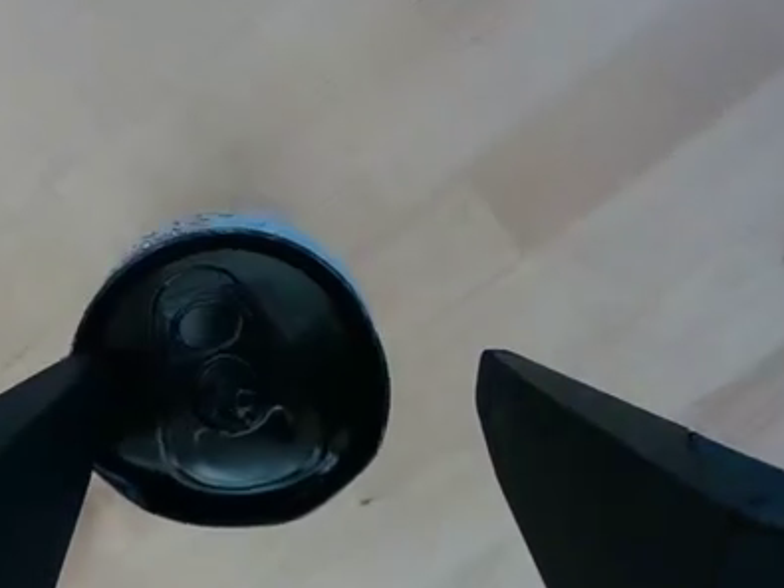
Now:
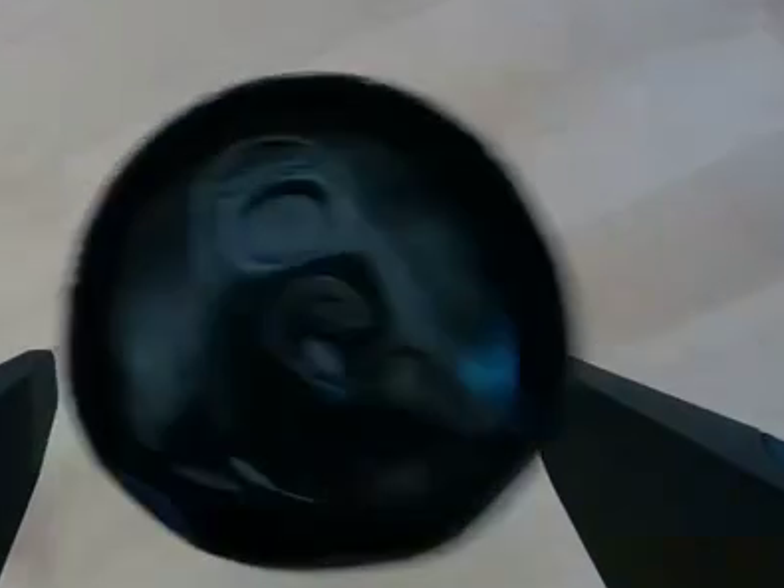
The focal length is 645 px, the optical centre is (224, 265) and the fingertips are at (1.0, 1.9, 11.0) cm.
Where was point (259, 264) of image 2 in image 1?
[186, 351]
